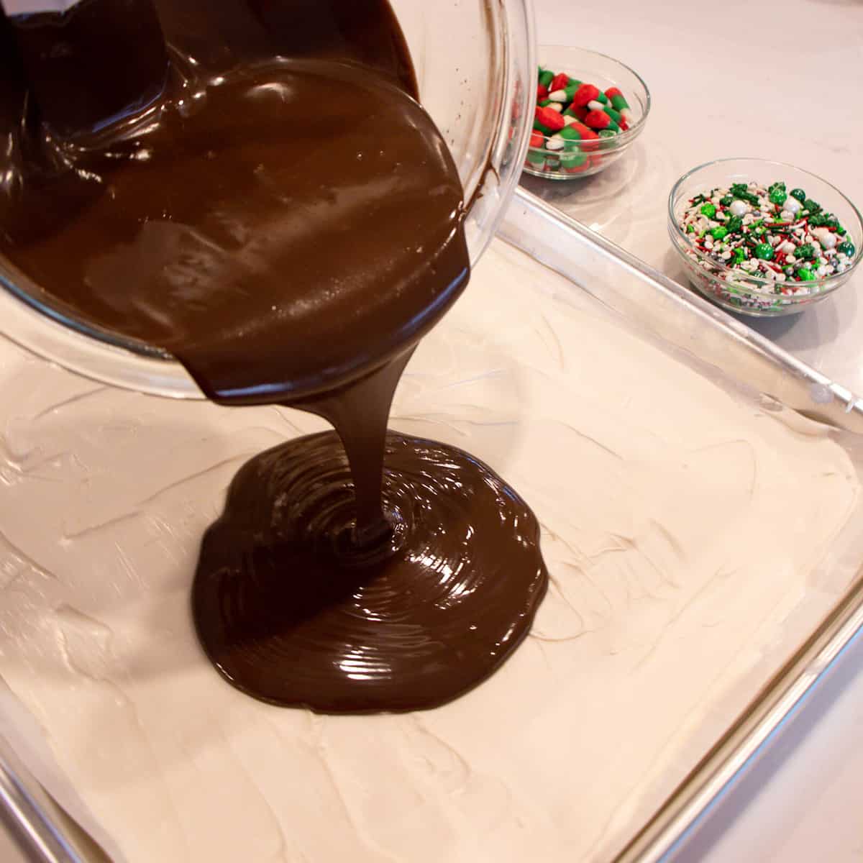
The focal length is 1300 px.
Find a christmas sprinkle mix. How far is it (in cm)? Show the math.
Pixel: (766, 241)
Endpoints: (678, 223), (853, 260)
Span in pixels = √((853 − 678)² + (260 − 223)²) = 179 px
Physical span ≈ 8.3 cm
Distance from the camera = focal length × physical span / span in pixels = 1300 × 8.3 / 179 = 60.3 cm
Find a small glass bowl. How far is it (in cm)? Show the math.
Pixel: (603, 79)
Endpoints: (573, 177), (605, 55)
Span in pixels = √((605 − 573)² + (177 − 55)²) = 126 px
Physical span ≈ 6.6 cm
Distance from the camera = focal length × physical span / span in pixels = 1300 × 6.6 / 126 = 68.1 cm
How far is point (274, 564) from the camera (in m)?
0.532
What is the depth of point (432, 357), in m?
0.598
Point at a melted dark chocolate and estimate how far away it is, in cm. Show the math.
Pixel: (376, 603)
Endpoints: (193, 598), (539, 564)
Span in pixels = √((539 − 193)² + (598 − 564)²) = 348 px
Physical span ≈ 14.2 cm
Distance from the camera = focal length × physical span / span in pixels = 1300 × 14.2 / 348 = 53.0 cm
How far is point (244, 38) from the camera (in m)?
0.474
